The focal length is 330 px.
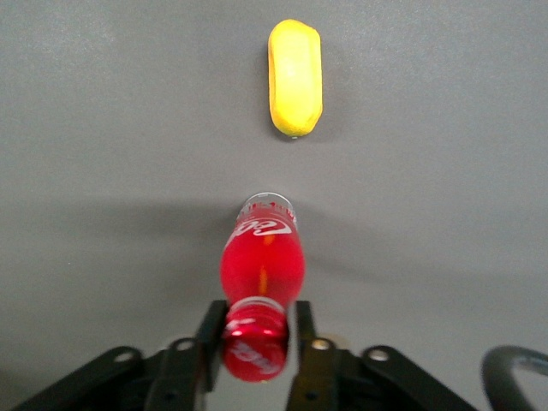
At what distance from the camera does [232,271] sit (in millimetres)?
173

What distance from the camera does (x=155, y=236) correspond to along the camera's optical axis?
311mm

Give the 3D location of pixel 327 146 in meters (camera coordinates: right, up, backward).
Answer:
(0.043, 0.052, -0.289)

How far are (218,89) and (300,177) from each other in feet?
0.339

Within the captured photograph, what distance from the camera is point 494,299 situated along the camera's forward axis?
321mm

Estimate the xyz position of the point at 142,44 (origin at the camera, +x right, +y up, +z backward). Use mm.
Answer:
(-113, 134, -272)

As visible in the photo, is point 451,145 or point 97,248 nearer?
point 451,145

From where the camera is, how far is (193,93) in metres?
0.280

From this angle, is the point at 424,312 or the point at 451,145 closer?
the point at 451,145

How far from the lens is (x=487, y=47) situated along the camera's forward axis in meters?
0.268

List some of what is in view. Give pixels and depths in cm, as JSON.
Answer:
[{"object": "bottle", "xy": [261, 265], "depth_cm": 16.9}]

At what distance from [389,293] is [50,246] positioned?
0.331m

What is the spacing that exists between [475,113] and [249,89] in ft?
0.637

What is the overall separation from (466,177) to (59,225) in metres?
0.379

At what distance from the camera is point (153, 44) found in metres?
0.272

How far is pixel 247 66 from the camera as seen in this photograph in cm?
27.4

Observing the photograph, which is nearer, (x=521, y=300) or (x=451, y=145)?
(x=451, y=145)

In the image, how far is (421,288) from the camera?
31.9cm
